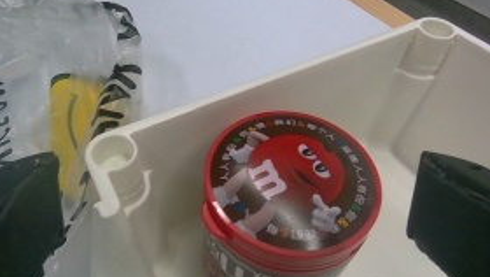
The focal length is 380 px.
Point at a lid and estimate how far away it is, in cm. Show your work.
Position in the image: (291, 205)
Edge pixels: (204, 186), (381, 194)
Span in pixels = √((381 - 204)² + (194 - 186)²) = 177 px
True span ≈ 6.2 cm
Depth = focal length · true span / span in pixels = 380 · 6.2 / 177 = 13.3 cm
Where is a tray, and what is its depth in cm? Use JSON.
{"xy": [420, 88], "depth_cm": 21.0}
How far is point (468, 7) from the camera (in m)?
1.343
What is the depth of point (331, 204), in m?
0.129
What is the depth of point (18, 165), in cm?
7.4
